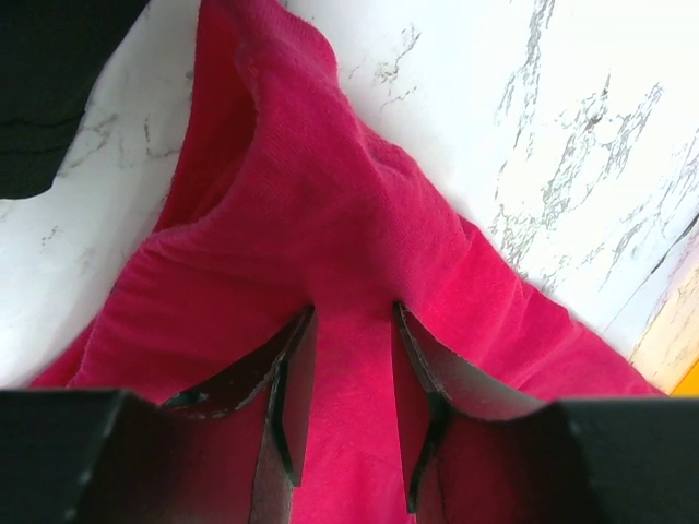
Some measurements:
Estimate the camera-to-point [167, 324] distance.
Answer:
12.2 cm.
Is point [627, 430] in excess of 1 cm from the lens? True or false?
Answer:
True.
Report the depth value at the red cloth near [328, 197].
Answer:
11.4 cm.
